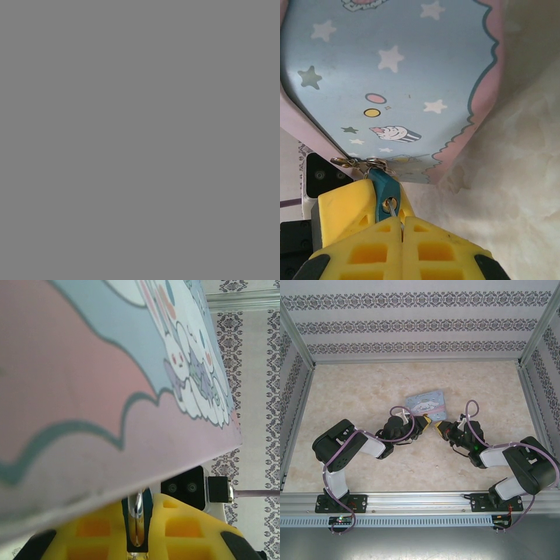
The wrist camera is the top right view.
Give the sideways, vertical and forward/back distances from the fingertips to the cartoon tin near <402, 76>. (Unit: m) 0.001 m left / 0.062 m up / 0.007 m back
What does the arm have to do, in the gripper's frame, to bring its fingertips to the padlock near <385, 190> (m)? 0.008 m left / 0.002 m up / 0.022 m forward
